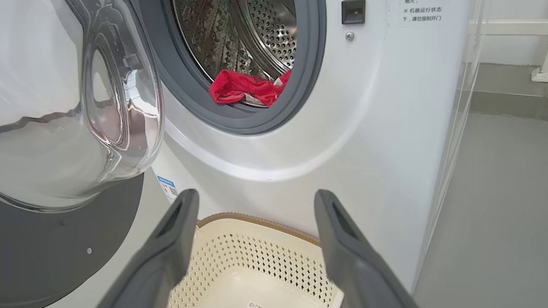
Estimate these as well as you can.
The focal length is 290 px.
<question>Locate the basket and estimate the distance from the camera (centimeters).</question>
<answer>(x=247, y=221), 54 cm</answer>
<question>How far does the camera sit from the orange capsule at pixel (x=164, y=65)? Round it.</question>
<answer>no orange capsule in this image</answer>
